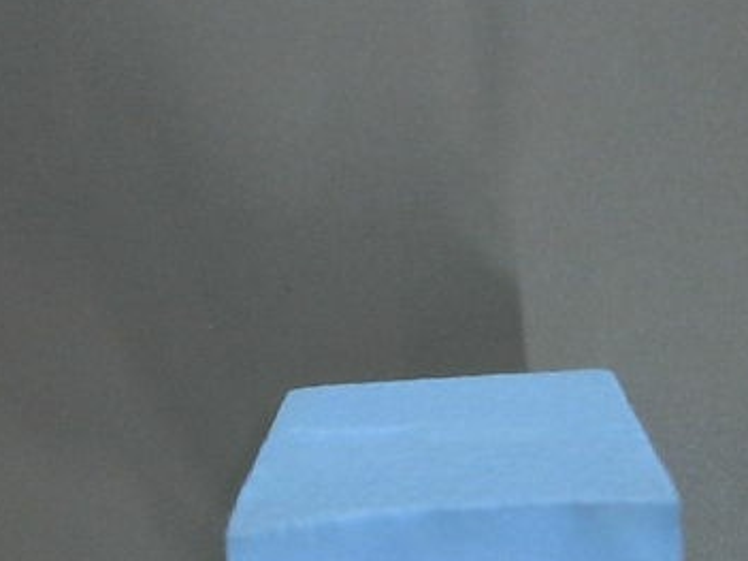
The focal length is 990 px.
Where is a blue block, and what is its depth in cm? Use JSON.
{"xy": [461, 538], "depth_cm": 13.0}
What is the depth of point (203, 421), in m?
0.208
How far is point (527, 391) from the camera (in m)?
0.168
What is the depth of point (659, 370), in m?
0.213
